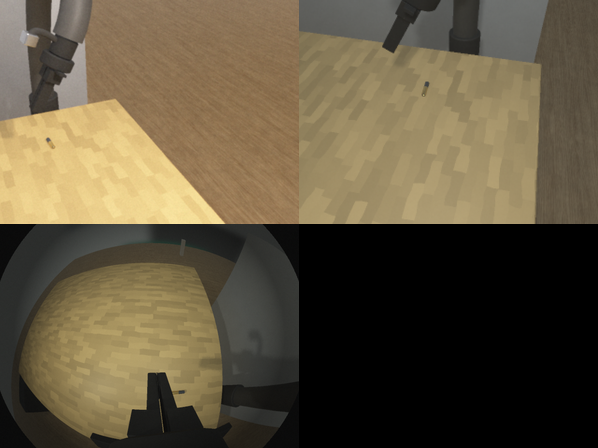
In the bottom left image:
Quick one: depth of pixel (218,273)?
164.8 centimetres.
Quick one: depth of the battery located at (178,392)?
25.0 centimetres.
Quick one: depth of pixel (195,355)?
30.5 centimetres.
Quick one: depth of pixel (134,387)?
27.0 centimetres.
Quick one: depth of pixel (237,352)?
49.8 centimetres.
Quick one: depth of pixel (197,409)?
22.7 centimetres.
